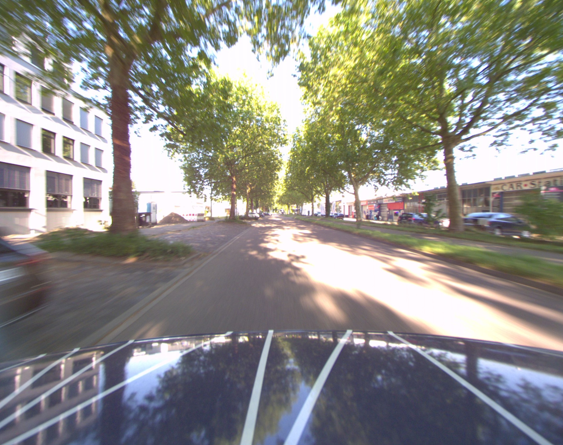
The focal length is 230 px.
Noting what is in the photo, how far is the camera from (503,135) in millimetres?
15415

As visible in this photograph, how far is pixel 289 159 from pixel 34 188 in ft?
89.4

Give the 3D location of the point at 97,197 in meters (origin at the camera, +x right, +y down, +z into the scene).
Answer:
(-19.27, -2.65, 23.27)

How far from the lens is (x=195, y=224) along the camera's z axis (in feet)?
77.5

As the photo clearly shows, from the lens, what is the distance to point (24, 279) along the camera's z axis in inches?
100

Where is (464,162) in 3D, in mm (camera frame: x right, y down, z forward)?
(13259, -4376, 17370)

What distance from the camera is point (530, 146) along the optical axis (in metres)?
14.0

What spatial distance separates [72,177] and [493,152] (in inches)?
1261

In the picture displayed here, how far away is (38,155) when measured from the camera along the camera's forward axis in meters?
16.8

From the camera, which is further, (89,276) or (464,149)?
(464,149)

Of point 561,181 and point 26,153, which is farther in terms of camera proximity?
point 561,181

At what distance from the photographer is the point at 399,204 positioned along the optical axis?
4614 centimetres

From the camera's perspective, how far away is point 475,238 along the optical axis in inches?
417

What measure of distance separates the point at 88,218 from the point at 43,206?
476cm

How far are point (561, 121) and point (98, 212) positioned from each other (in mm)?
36235

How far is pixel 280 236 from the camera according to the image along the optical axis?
13.0 m

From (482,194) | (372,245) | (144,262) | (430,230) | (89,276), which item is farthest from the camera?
(482,194)

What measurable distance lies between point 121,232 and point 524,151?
69.3 ft

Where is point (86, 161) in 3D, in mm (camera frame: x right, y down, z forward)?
(-18918, -5922, 21411)

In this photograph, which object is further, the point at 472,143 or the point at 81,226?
the point at 81,226

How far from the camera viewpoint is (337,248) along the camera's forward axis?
9.06 meters

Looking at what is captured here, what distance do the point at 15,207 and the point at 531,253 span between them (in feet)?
90.5

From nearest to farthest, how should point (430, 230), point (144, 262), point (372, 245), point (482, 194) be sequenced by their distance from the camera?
point (144, 262) → point (372, 245) → point (430, 230) → point (482, 194)
